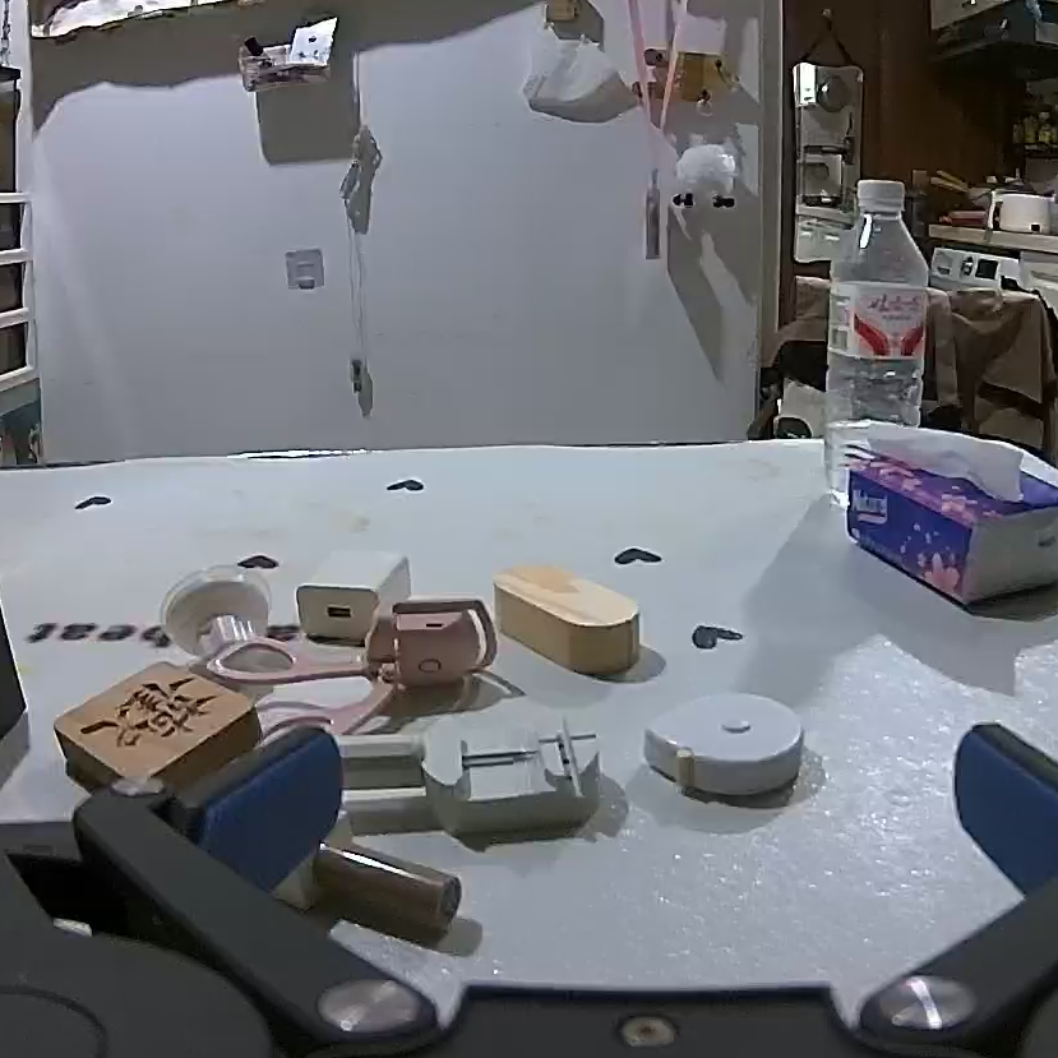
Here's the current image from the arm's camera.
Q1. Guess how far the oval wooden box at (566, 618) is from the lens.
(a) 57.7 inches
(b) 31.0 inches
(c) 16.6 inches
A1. c

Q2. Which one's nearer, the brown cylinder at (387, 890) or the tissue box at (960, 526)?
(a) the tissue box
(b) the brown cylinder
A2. b

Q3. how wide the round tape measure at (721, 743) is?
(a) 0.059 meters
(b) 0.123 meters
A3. a

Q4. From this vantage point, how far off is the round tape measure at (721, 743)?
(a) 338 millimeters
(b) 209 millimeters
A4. a

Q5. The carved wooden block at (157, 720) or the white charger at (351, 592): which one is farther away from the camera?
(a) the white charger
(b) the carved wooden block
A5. a

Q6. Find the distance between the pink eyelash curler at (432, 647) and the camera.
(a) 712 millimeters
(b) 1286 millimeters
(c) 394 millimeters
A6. c

